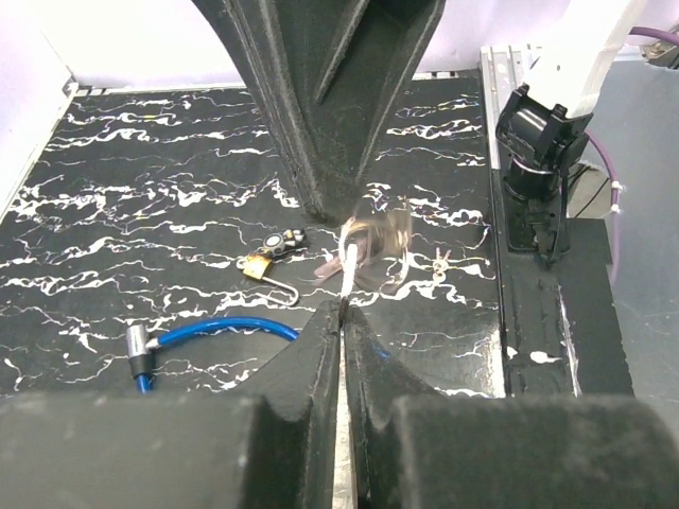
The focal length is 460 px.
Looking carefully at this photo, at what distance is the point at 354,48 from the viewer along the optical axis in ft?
0.462

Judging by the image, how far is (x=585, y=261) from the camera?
52.5 cm

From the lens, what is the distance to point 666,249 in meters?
0.518

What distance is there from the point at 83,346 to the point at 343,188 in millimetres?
535

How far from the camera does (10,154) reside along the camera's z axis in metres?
0.730

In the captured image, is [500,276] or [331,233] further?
[331,233]

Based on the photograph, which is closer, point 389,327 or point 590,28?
point 590,28

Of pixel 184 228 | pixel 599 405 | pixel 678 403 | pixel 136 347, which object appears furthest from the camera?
pixel 184 228

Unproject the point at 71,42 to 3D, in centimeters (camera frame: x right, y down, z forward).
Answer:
(-47.1, -37.2, 81.0)

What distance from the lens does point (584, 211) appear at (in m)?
0.559

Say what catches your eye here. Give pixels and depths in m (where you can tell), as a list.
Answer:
- small silver key (347,268)
- brass padlock (256,266): 0.567 m
- blue cable lock (224,322)

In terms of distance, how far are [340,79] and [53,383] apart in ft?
1.827

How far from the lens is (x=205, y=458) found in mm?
31

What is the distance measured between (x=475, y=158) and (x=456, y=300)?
22.0 cm

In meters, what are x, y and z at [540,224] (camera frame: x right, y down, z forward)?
(0.240, -0.036, 0.543)

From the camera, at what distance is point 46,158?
0.749 meters

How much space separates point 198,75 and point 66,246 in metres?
0.388

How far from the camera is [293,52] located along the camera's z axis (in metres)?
0.131
